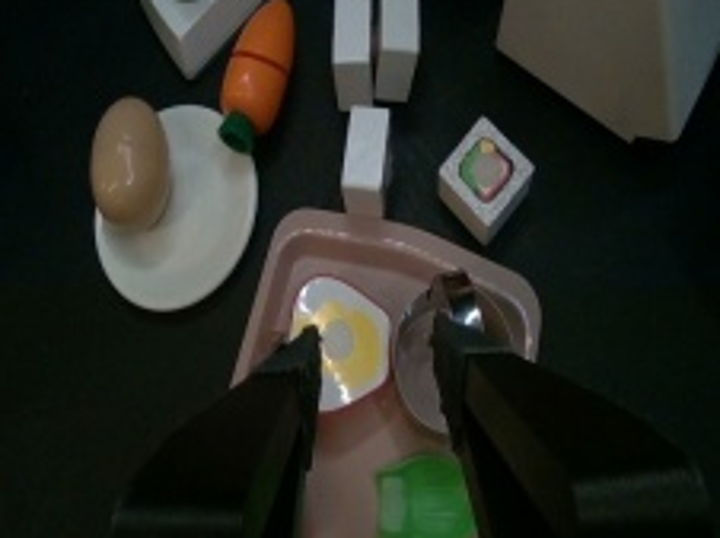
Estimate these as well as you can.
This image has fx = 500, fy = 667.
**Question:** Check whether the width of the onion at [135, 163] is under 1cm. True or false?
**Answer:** False

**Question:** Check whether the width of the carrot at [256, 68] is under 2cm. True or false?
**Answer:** False

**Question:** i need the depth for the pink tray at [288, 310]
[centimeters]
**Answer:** 26.2cm

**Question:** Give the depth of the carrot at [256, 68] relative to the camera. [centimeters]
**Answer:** 26.0cm

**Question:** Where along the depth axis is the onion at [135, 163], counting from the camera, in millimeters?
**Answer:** 244mm

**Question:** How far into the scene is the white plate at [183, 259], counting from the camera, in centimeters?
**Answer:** 26.9cm

